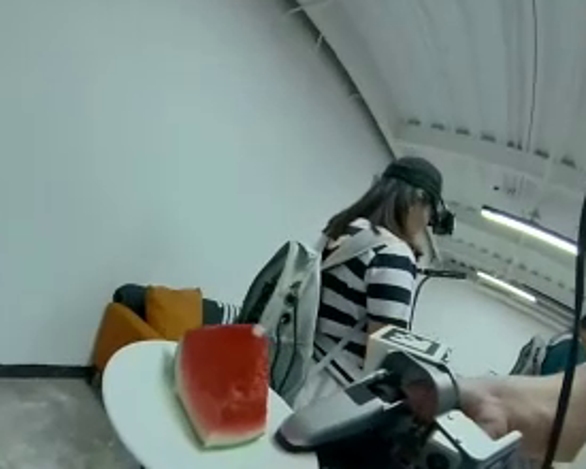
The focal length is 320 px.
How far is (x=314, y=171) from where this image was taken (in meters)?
2.690

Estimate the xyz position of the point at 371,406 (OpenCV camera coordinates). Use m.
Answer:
(0.061, 0.116, 0.209)

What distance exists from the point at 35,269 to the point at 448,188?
4553 mm

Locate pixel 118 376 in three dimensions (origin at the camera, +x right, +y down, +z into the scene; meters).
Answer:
(-0.096, 0.077, 0.148)

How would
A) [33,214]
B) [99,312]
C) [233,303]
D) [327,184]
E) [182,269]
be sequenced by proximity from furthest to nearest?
[327,184] > [233,303] > [182,269] > [99,312] > [33,214]

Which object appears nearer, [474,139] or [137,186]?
[137,186]

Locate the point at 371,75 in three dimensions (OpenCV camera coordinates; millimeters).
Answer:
(690, -1343, 2812)

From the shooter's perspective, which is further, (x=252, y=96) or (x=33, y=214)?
(x=252, y=96)

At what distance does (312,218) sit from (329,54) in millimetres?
1282

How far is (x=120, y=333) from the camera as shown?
4.820 feet

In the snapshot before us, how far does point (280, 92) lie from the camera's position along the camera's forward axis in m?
2.197

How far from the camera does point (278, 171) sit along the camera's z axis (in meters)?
2.367

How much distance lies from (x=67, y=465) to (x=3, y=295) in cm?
86.3

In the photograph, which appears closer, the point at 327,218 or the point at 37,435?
the point at 37,435

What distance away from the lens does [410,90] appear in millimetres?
2945

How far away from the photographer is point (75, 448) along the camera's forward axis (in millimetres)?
957

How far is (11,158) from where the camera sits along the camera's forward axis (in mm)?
1060

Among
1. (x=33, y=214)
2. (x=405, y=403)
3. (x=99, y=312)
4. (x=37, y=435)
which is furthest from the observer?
(x=99, y=312)

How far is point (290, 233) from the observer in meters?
2.662

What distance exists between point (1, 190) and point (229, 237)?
4.548 ft

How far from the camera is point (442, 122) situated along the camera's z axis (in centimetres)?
314.4

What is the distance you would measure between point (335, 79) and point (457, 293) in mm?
4294

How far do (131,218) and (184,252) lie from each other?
16.70 inches
